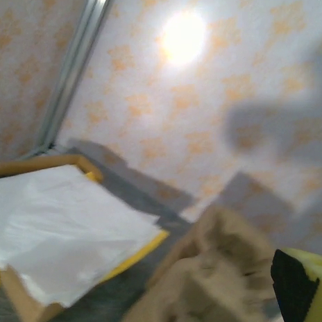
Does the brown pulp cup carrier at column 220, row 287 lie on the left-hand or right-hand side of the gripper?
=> The brown pulp cup carrier at column 220, row 287? right.
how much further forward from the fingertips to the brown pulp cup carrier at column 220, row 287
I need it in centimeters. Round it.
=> Approx. 11 cm.
